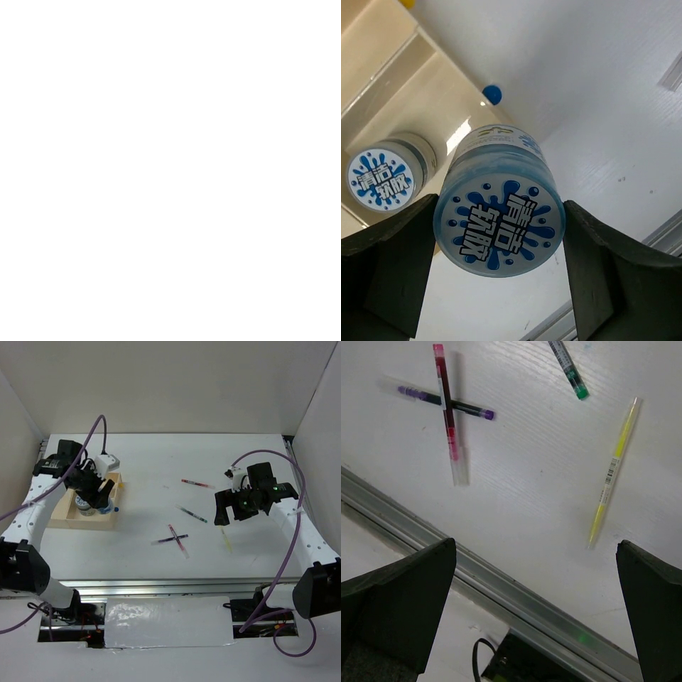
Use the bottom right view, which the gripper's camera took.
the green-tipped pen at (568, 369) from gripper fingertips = 17.2 centimeters.
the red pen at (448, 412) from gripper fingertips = 20.1 centimeters.
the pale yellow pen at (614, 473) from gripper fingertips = 14.2 centimeters.
